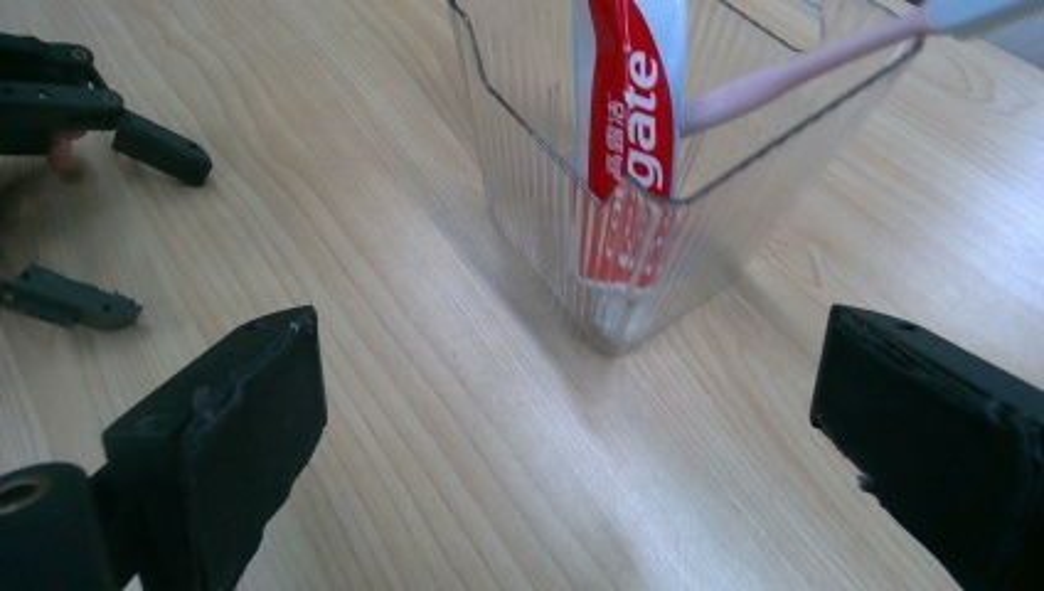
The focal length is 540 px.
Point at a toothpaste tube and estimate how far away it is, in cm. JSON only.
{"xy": [629, 30], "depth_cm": 16.7}
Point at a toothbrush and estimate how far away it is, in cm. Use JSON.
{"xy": [707, 112], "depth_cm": 18.5}
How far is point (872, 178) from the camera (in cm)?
26.7
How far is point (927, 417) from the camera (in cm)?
6.9
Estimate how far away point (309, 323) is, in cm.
8.3
